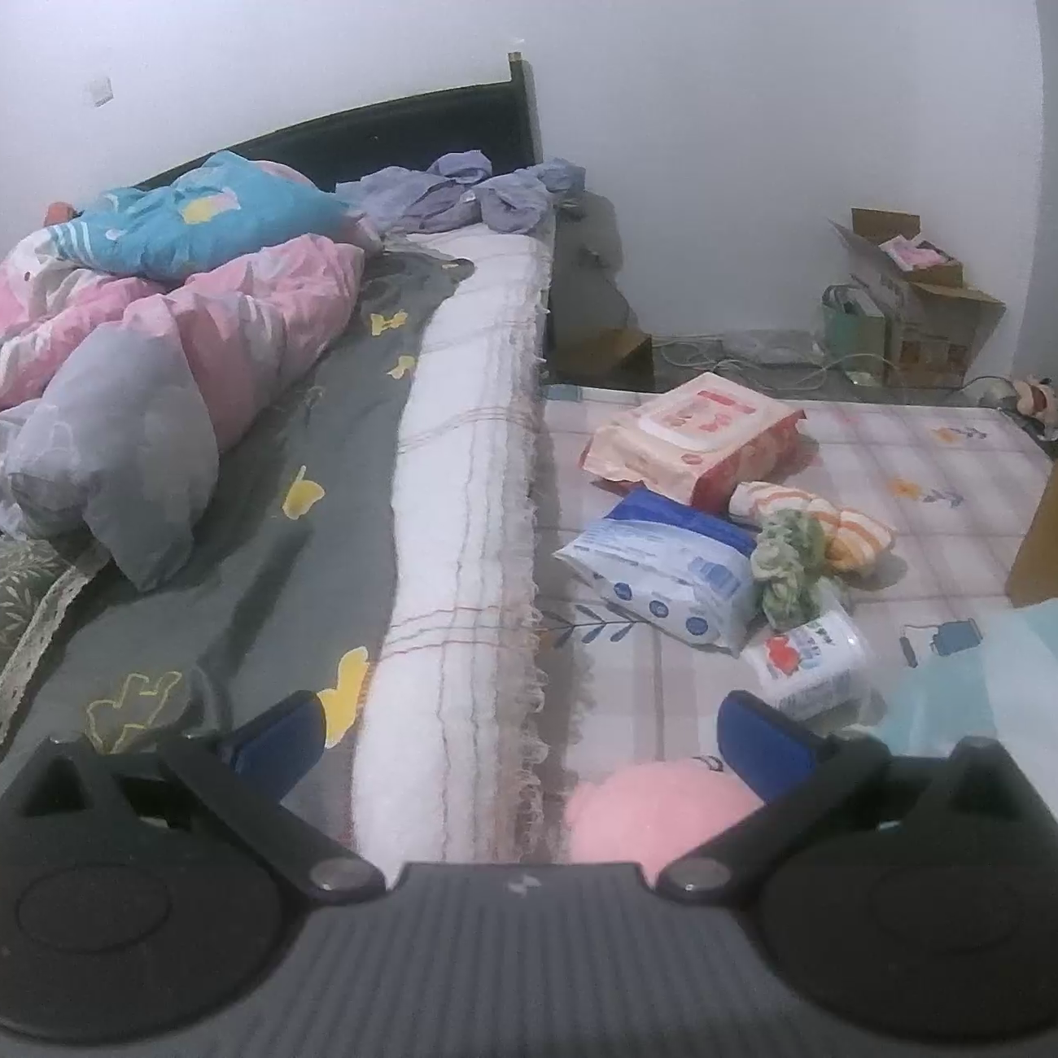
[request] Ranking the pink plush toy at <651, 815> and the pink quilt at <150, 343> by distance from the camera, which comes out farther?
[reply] pink quilt
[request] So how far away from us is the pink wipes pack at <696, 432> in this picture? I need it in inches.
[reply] 18.7
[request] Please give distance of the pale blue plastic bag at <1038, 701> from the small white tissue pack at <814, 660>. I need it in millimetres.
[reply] 127
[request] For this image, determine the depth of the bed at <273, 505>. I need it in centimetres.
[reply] 49.9
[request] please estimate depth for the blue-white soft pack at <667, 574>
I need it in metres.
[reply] 0.372
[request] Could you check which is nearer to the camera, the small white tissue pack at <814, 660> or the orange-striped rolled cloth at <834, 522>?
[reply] small white tissue pack
